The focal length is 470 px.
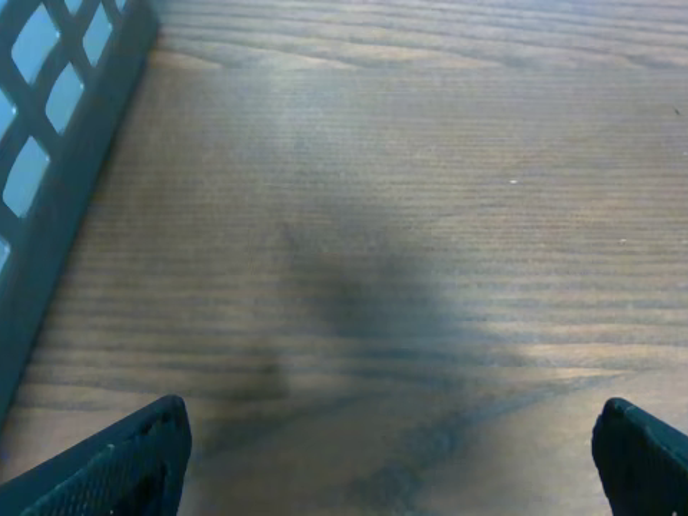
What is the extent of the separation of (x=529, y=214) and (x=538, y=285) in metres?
0.04

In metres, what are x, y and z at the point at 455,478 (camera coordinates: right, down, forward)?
(0.040, 0.079, 0.163)

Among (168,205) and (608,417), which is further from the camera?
(168,205)

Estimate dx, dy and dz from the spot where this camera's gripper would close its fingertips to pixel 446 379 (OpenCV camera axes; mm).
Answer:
(32, 14, 85)

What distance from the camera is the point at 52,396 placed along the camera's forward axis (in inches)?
7.10

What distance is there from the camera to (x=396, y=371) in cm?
18.2

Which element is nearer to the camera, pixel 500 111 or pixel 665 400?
pixel 665 400

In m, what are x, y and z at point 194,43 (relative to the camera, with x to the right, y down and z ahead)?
(-0.084, -0.121, 0.271)

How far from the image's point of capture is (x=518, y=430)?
0.17 m

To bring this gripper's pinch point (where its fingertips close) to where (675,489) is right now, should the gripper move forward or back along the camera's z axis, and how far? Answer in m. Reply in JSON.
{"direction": "back", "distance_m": 0.030}

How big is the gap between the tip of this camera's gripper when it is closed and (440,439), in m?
0.09

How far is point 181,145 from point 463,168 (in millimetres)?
139

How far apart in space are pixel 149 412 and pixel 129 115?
0.20 m

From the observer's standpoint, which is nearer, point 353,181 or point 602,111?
point 353,181

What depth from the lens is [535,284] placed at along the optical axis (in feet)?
0.65

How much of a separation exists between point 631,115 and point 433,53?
118mm

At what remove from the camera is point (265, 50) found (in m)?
0.27

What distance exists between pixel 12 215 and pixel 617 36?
32.8cm

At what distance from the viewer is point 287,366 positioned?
184mm

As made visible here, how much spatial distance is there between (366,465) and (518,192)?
0.14 m

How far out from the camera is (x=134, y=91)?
0.828 ft

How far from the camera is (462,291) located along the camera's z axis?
0.647ft

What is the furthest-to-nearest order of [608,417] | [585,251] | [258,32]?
[258,32]
[585,251]
[608,417]

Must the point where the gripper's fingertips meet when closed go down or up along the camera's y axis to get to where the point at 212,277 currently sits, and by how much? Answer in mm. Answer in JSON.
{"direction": "up", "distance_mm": 26}

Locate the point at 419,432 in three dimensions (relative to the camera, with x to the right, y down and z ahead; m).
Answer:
(0.028, 0.065, 0.171)

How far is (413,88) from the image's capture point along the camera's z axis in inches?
10.02

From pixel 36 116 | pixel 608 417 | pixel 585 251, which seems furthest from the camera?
pixel 585 251
